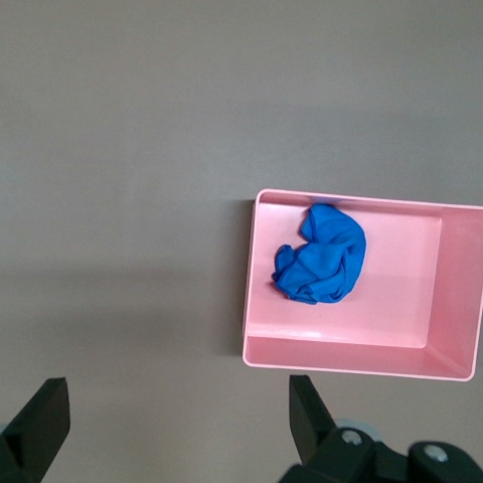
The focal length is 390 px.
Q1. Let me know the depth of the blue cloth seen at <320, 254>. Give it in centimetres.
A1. The blue cloth seen at <320, 254> sits about 59 cm away.

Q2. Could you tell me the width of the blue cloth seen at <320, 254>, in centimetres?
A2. Approximately 10 cm.

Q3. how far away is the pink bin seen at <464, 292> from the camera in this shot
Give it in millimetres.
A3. 562 mm.

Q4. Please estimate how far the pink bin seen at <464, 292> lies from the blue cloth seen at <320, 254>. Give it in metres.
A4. About 0.21 m, straight-line.

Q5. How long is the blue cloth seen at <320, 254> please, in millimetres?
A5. That's around 153 mm.

